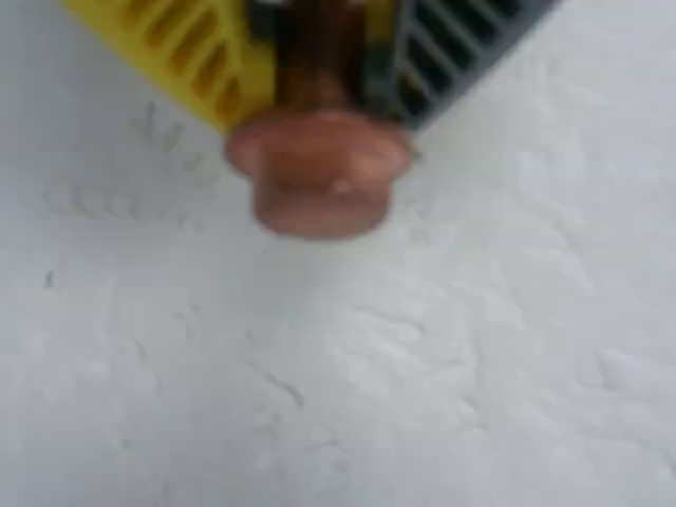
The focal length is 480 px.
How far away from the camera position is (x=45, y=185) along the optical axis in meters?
0.15

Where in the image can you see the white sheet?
(421, 370)

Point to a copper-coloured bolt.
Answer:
(317, 180)

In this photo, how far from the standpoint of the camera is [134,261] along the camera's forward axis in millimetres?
148
